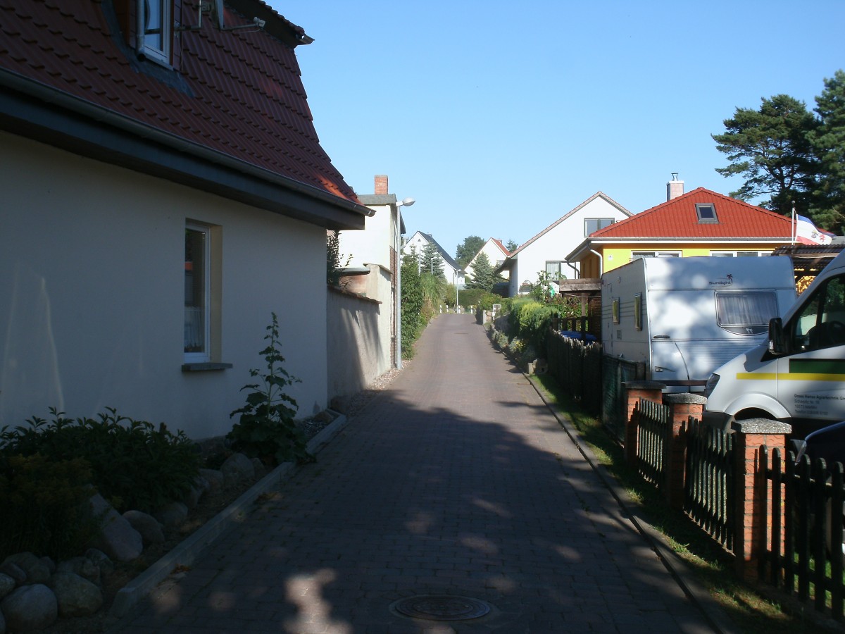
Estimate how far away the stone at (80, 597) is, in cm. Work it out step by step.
Edges: (54, 594), (102, 594)
Physical span ≈ 29.1 cm
Span in pixels = 102 − 54 = 48 px
Focal length ≈ 790 px
Distance from the camera = focal length × physical span ÷ span in pixels = 790 × 29.1 ÷ 48 = 478.9 cm
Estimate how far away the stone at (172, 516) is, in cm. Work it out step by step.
Edges: (156, 515), (187, 515)
Physical span ≈ 25.6 cm
Span in pixels = 187 − 156 = 31 px
Distance from the camera = focal length × physical span ÷ span in pixels = 790 × 25.6 ÷ 31 = 652.4 cm
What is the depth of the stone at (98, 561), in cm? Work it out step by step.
Edges: (89, 548), (110, 573)
Physical span ≈ 21.8 cm
Span in pixels = √((110 − 89)² + (573 − 548)²) = 33 px
Distance from the camera = focal length × physical span ÷ span in pixels = 790 × 21.8 ÷ 33 = 521.9 cm
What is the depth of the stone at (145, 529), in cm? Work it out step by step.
Edges: (133, 510), (160, 544)
Physical span ≈ 33.4 cm
Span in pixels = √((160 − 133)² + (544 − 510)²) = 43 px
Distance from the camera = focal length × physical span ÷ span in pixels = 790 × 33.4 ÷ 43 = 613.6 cm
